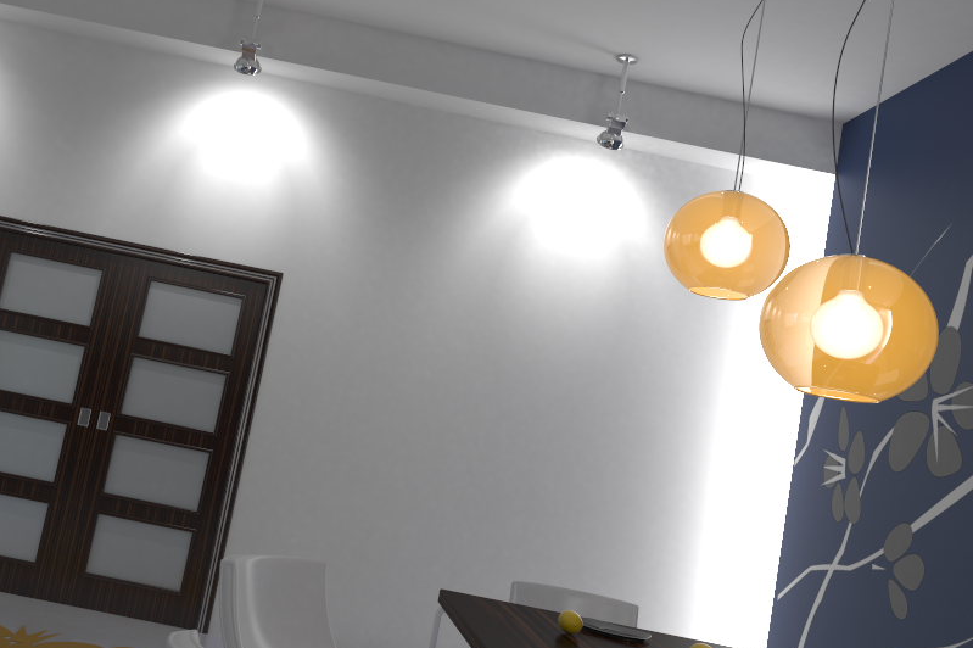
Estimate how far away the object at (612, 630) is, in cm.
343.2
